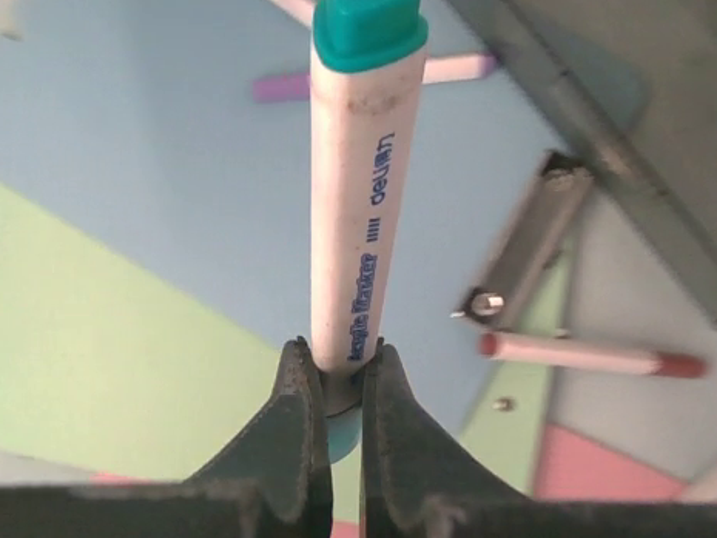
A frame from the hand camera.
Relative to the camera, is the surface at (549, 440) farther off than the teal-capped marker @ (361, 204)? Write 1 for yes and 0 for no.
1
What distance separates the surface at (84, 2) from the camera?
13.8 in.
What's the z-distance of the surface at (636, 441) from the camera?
13.6 in.
